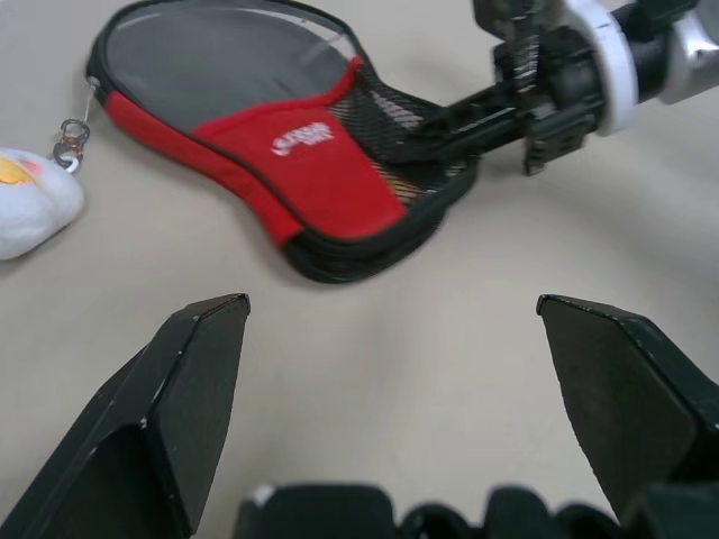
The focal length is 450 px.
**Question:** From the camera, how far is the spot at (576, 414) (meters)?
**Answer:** About 0.087 m

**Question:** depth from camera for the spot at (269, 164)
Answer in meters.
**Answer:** About 0.242 m

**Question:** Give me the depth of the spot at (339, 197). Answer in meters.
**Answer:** About 0.237 m

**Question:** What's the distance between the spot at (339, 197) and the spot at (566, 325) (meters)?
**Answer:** About 0.162 m

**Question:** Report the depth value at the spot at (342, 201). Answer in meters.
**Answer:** About 0.236 m

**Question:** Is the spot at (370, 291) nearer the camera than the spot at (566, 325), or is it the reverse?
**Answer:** The spot at (566, 325)

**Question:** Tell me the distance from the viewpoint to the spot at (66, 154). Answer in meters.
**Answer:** About 0.237 m

